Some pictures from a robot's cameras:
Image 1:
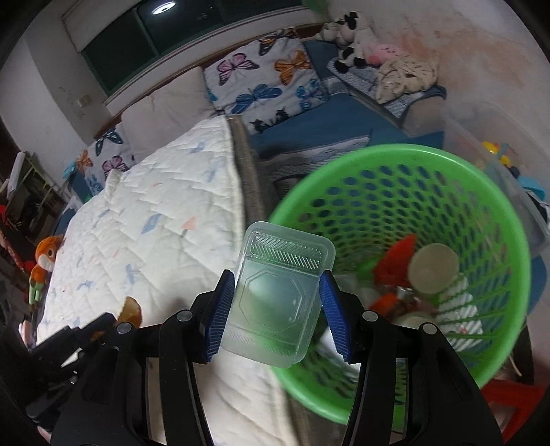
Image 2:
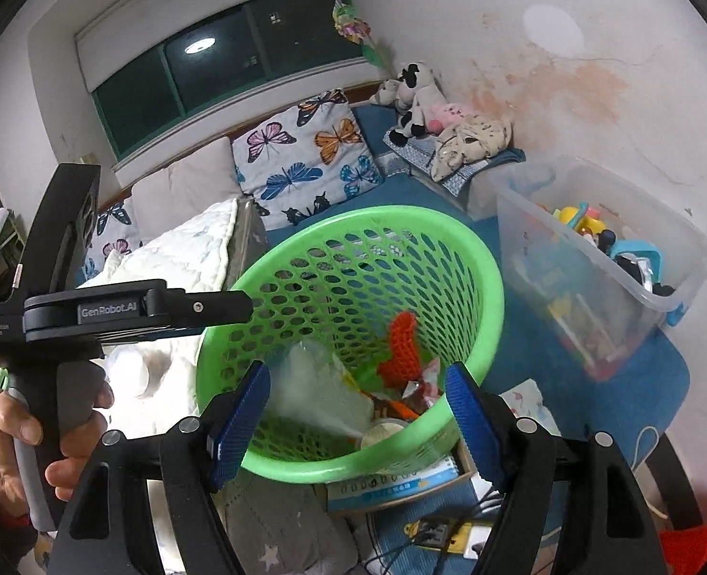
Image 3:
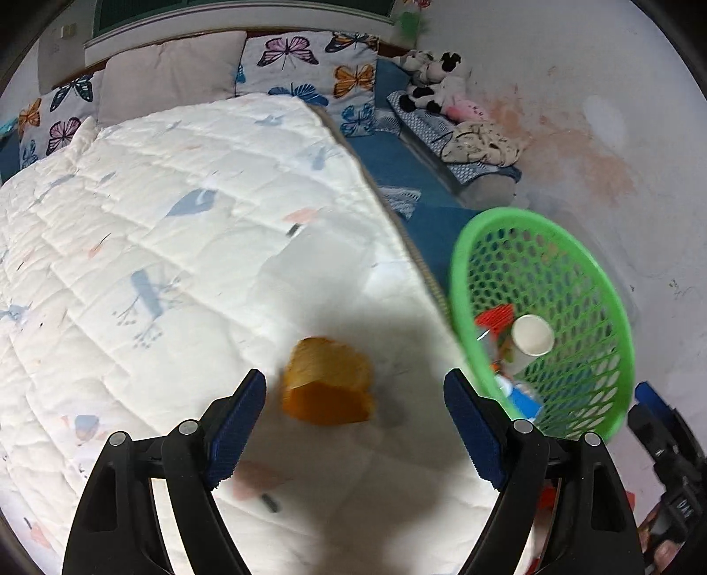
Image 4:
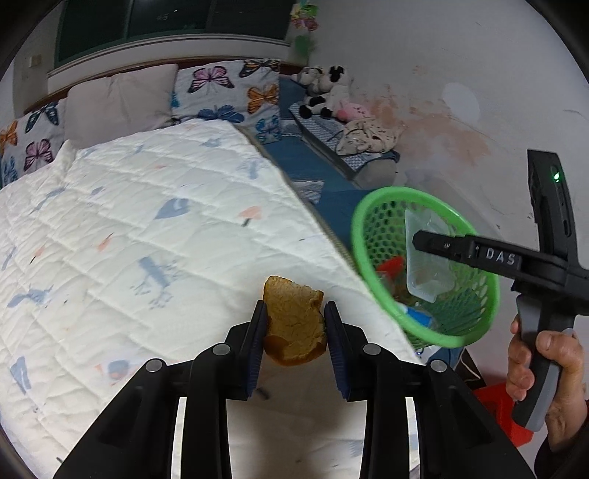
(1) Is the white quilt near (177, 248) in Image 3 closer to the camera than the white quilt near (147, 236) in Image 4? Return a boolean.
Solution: true
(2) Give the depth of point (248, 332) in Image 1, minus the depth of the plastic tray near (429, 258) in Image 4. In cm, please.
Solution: -5.9 cm
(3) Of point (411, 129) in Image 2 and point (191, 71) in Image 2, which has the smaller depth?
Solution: point (411, 129) in Image 2
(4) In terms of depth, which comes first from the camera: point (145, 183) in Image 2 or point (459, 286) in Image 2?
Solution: point (459, 286) in Image 2
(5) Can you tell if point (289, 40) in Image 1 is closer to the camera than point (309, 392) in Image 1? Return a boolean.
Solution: false
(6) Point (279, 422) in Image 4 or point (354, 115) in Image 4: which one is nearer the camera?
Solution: point (279, 422) in Image 4
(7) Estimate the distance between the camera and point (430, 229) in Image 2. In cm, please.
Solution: about 26.4 cm
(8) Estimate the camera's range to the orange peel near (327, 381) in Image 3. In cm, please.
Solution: about 12.2 cm
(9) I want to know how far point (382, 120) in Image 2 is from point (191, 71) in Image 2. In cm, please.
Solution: about 152.4 cm
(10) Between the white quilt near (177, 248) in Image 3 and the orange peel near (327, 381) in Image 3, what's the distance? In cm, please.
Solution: about 14.8 cm
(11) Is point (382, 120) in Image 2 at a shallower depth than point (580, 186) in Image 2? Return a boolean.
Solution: false
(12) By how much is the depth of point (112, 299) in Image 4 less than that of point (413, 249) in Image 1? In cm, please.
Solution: 12.3 cm
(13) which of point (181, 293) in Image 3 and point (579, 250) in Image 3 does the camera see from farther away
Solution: point (579, 250) in Image 3
